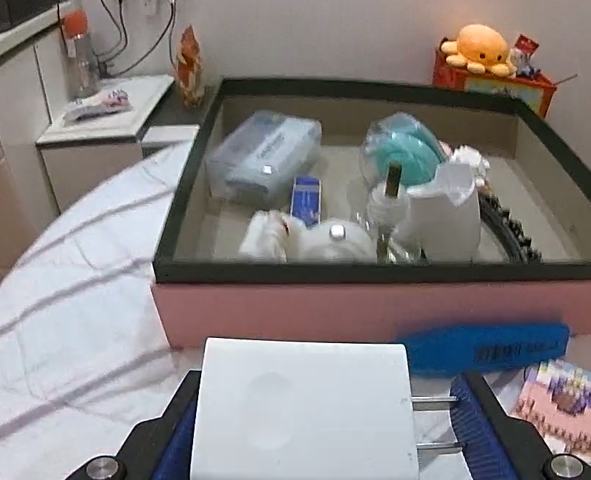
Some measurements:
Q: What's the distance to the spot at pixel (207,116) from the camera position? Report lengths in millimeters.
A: Approximately 317 millimeters.
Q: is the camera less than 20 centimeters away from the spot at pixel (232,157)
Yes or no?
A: no
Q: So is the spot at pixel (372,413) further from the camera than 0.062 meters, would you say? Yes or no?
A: yes
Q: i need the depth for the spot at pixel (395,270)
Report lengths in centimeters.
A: Looks like 19.7 centimeters.
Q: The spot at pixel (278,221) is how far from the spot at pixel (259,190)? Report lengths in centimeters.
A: About 8.9 centimeters, straight-line.
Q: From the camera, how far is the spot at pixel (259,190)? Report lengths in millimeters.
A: Roughly 304 millimeters.
